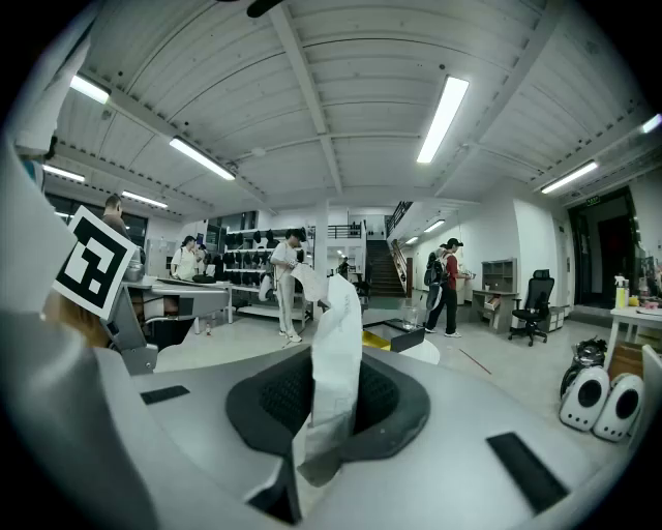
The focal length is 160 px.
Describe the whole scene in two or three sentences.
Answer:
This is a wide fisheye shot of a large indoor workspace with a white beamed ceiling and strip lights. Several people stand near tables and shelves, with a staircase at the back and an office chair on the right. The grey gripper body fills the foreground, with a crumpled-looking white object at its centre.
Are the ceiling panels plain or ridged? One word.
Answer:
Ridged
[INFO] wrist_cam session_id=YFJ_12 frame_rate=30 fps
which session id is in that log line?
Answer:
The session id is YFJ_12.
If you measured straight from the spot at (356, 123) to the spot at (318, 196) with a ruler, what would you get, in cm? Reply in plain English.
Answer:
From the spot at (356, 123) to the spot at (318, 196) it is 183 cm.
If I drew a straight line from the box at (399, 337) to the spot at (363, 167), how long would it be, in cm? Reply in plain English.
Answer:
The distance of the box at (399, 337) from the spot at (363, 167) is about 276 cm.
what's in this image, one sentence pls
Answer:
A fisheye view from a gripper shows a white object at the gripper's centre, with people standing around a bright workshop-like room behind it.
